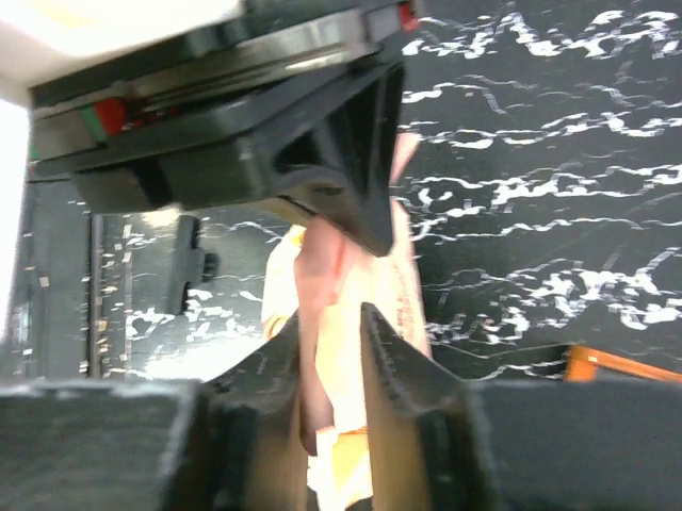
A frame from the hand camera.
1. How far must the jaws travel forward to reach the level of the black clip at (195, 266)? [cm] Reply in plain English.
Counting only the direction the gripper points, the black clip at (195, 266) is ahead of the jaw tips by 18.4 cm.
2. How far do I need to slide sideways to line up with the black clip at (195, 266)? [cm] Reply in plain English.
Measured left/right from the fingertips, the black clip at (195, 266) sits 14.8 cm to the left.
